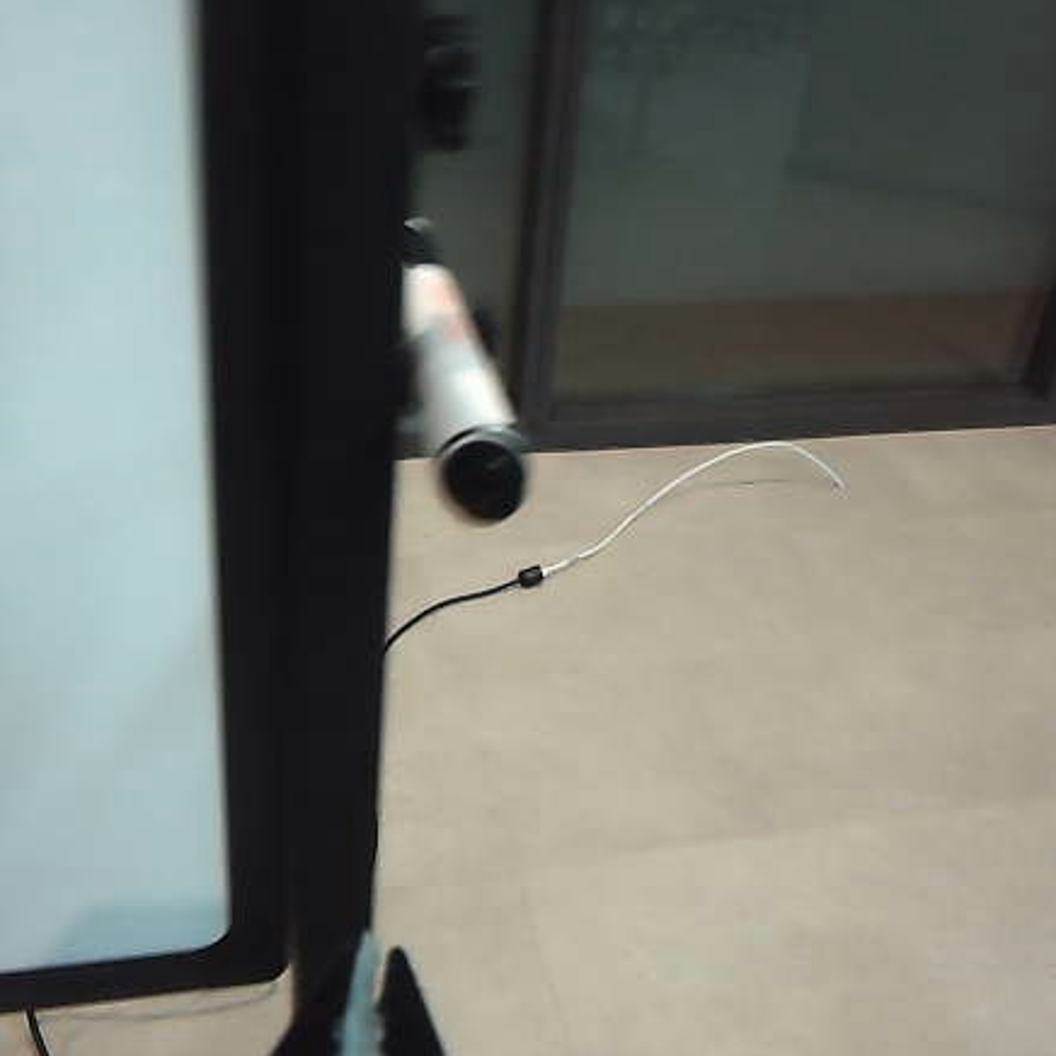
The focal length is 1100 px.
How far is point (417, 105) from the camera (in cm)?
18.5
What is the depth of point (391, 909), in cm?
116.2
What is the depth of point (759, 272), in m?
1.953
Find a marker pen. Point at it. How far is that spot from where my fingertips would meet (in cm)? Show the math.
Where the fingertips would meet: at (373, 963), depth ~ 9.6 cm
Marker pen: at (456, 403), depth ~ 18.9 cm
Forward = object depth - fingertip depth = 18.9 - 9.6 = 9.3 cm
Right of the fingertips ~ 0.5 cm
Down from the fingertips ~ -6.0 cm
Distance = sqrt(forward**2 + right**2 + down**2) = sqrt(9.3**2 + 0.5**2 + (-6.0)**2) = 11.1 cm
